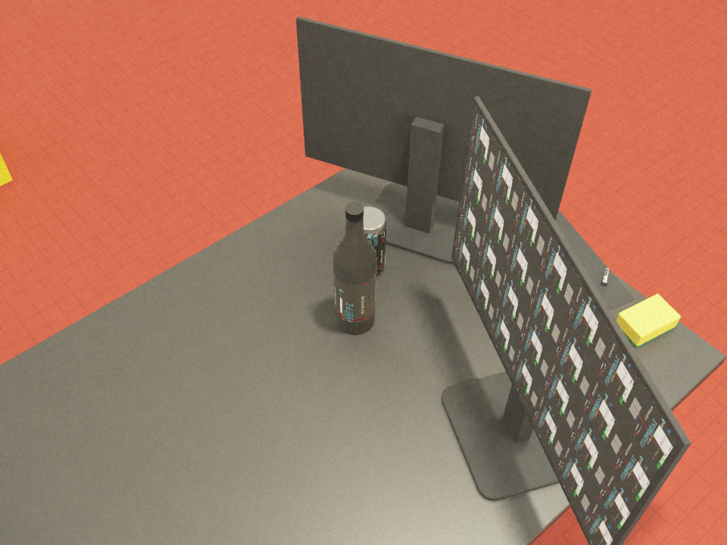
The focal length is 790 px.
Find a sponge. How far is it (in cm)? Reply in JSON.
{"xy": [647, 320], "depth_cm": 146.8}
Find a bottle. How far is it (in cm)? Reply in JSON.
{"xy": [354, 275], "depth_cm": 135.5}
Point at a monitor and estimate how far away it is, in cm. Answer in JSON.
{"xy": [425, 125], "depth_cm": 144.5}
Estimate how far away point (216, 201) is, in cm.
274.2
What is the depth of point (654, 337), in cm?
147.9
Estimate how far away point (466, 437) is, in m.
1.344
